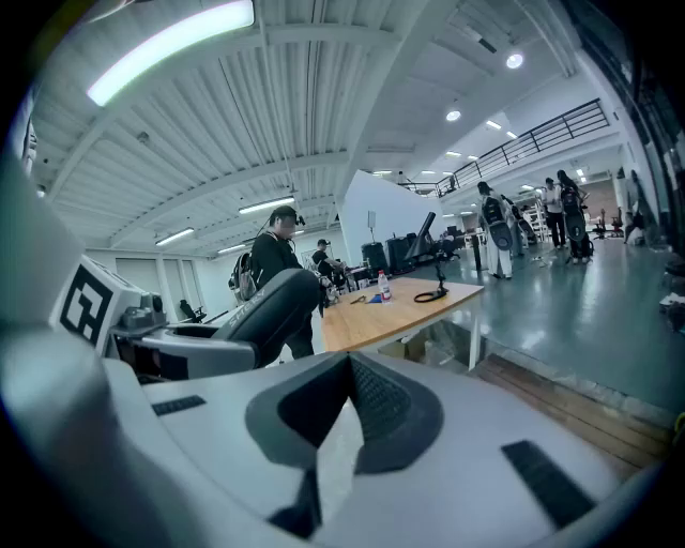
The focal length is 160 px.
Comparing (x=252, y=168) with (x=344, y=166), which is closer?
(x=252, y=168)

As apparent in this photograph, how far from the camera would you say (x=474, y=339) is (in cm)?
89.7

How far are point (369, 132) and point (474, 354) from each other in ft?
8.847

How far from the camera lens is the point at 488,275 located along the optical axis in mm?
2373

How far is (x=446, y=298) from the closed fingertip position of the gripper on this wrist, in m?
0.985

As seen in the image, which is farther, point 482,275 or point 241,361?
point 482,275

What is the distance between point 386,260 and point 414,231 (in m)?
1.498

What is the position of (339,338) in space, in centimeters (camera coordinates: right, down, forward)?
(-2.8, 31.6, 74.3)

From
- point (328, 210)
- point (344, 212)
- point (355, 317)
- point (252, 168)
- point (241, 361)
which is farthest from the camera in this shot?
point (328, 210)

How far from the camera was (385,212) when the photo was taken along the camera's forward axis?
182.00 inches

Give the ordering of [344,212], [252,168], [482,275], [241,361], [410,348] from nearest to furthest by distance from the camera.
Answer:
1. [241,361]
2. [410,348]
3. [252,168]
4. [482,275]
5. [344,212]

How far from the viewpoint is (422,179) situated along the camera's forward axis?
558.4 cm

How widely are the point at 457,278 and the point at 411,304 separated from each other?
2.553 m

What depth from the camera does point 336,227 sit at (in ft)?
17.023

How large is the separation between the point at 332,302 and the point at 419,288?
0.741 metres

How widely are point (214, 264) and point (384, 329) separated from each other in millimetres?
5930

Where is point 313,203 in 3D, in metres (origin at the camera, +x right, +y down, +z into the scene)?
(-0.885, -1.875, 4.132)

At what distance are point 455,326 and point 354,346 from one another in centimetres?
118.4

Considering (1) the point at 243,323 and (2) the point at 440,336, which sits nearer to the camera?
(1) the point at 243,323

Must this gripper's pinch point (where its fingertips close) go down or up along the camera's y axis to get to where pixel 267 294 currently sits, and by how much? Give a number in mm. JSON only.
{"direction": "up", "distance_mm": 31}

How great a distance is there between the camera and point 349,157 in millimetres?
2396

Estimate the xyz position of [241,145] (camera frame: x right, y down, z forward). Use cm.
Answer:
(-142.2, -174.7, 162.8)

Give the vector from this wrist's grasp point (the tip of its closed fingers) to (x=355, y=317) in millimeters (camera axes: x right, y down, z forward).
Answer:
(69, 220, 865)

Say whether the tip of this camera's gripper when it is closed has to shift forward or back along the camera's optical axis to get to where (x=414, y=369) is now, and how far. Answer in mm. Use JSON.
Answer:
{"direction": "back", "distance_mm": 34}

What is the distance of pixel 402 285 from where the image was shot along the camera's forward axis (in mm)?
1438

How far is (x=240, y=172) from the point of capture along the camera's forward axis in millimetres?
2135

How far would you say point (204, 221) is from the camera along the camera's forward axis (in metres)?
3.287
